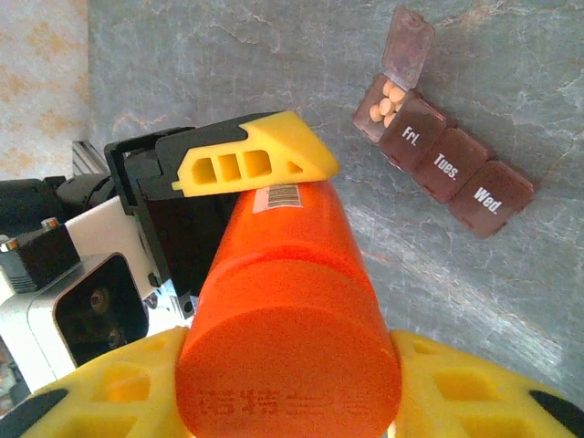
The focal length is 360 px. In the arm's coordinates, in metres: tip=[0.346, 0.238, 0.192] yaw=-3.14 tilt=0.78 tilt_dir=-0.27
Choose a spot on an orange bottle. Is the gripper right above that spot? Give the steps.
Orange bottle: pixel (288, 355)
Where the gripper would land: (480, 227)
Gap right in the picture ≈ 0.014 m (measured in the arm's xy plane; from this camera angle, the point appears left of the landing spot)
Gap up in the picture ≈ 0.015 m (measured in the arm's xy plane; from this camera angle, the point appears below the landing spot)
Picture right, in the arm's axes = (cos(yaw), sin(yaw)) = (cos(-3.14), sin(-3.14)) = (-1.000, -0.002)
Picture up, in the arm's axes = (-sin(yaw), cos(yaw)) = (0.002, -1.000)
Move = gap right × picture right + gap up × picture up = 0.014 × (-1.000, -0.002) + 0.015 × (0.002, -1.000) = (-0.014, -0.015) m
Target = tip + move = (0.346, 0.238) + (-0.014, -0.015) = (0.332, 0.223) m
Length of the move = √((-0.014)² + (-0.015)²) = 0.021 m
Lined up (within 0.02 m)? 0.021 ≥ 0.02, so no
